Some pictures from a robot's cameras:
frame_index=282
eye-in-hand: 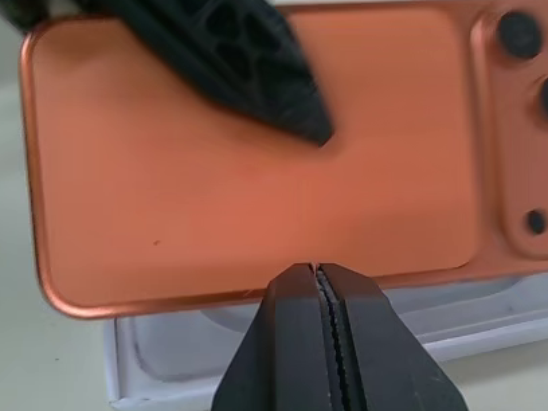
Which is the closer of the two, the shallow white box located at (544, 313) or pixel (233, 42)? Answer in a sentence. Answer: Looking at the shallow white box located at (544, 313) and pixel (233, 42), the camera sits closer to pixel (233, 42).
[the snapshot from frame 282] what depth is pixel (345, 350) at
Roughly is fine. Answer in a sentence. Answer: The depth of pixel (345, 350) is 7 centimeters.
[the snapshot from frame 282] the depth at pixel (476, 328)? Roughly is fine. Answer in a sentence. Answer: Looking through the camera, pixel (476, 328) is about 18 centimeters away.
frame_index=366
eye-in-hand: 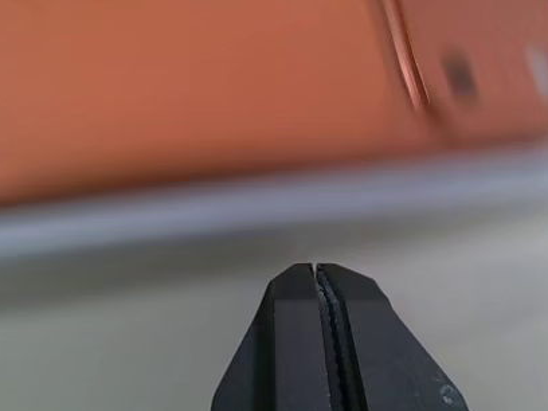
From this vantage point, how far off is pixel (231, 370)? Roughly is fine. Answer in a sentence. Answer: Pixel (231, 370) is at a depth of 7 centimeters.
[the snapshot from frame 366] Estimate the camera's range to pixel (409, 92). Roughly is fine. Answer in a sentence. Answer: Along the camera's viewing axis, pixel (409, 92) is 12 centimeters out.
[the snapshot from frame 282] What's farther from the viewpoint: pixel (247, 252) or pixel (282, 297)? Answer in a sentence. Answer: Out of pixel (247, 252) and pixel (282, 297), the one further from the camera is pixel (247, 252).
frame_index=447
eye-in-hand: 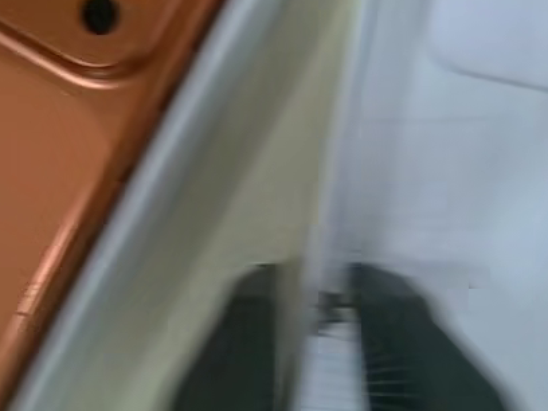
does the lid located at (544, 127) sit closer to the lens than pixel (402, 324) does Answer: No
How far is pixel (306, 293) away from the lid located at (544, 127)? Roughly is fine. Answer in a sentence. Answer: The direct distance between pixel (306, 293) and the lid located at (544, 127) works out to 6 centimeters.
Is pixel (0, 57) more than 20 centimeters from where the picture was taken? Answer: No
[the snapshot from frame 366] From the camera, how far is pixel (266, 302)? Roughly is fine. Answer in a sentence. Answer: Relative to the camera, pixel (266, 302) sits at a depth of 8 centimeters.
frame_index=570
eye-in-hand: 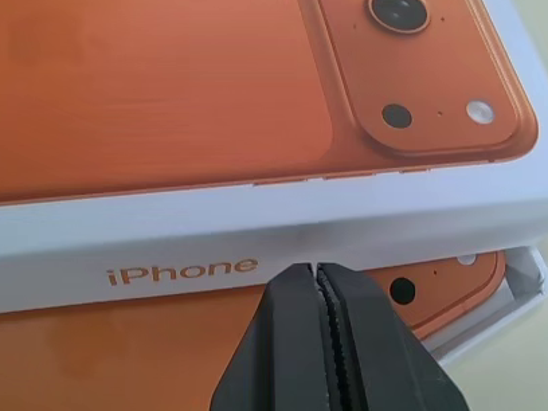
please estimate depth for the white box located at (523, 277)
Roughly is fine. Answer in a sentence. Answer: The white box located at (523, 277) lies at roughly 15 centimeters from the camera.
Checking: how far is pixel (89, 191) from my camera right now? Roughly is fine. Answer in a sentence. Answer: Seen from the camera, pixel (89, 191) lies at a depth of 10 centimeters.
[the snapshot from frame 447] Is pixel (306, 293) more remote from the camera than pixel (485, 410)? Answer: Yes
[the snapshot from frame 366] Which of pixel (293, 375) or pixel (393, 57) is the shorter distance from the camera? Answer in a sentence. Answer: Between pixel (293, 375) and pixel (393, 57), the one that comes first in depth is pixel (293, 375).
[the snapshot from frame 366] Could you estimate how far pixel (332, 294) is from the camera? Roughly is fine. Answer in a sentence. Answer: The distance between the lens and pixel (332, 294) is 8 centimeters.
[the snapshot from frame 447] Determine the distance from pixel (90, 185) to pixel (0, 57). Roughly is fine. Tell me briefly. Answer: Straight-line distance, pixel (90, 185) to pixel (0, 57): 3 centimeters.
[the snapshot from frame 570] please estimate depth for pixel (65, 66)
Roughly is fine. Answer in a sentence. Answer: Pixel (65, 66) is at a depth of 11 centimeters.
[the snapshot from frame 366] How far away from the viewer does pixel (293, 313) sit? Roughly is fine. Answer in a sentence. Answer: Pixel (293, 313) lies at roughly 7 centimeters from the camera.
